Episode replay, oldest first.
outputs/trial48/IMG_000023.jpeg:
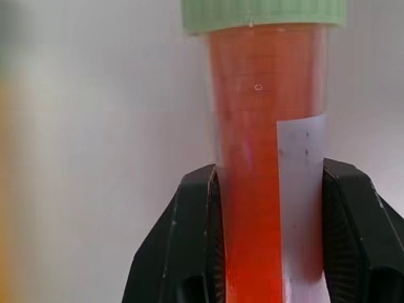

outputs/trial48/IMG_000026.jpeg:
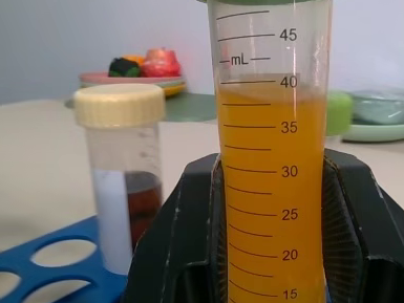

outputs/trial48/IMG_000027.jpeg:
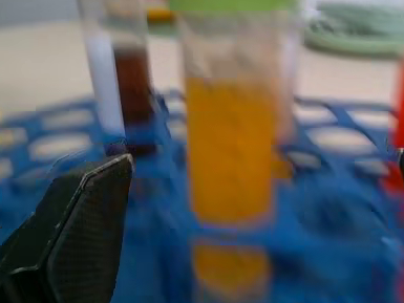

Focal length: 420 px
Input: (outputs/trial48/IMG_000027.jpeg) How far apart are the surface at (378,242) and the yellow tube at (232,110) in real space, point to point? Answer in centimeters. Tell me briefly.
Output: That's roughly 5.5 cm.
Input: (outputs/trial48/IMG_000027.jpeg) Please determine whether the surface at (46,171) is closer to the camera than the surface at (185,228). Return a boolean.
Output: false
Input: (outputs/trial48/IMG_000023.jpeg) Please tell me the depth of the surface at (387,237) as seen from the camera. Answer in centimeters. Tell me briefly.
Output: It's about 6.6 cm away.
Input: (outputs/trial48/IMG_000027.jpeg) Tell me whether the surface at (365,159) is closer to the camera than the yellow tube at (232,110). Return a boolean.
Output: false
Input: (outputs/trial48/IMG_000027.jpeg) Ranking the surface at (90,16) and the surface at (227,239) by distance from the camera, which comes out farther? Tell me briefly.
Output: Farther: the surface at (90,16)
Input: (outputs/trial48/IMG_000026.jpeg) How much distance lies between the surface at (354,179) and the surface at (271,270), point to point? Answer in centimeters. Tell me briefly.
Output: They're about 2.8 cm apart.
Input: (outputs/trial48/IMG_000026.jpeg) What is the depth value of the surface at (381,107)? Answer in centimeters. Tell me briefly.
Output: Roughly 47.8 cm from the viewpoint.
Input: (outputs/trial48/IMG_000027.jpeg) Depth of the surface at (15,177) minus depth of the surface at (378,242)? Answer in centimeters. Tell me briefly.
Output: About 5.1 cm.
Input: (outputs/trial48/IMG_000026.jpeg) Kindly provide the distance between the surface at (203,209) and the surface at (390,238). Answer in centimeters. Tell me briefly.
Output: Around 3.3 cm, point to point.
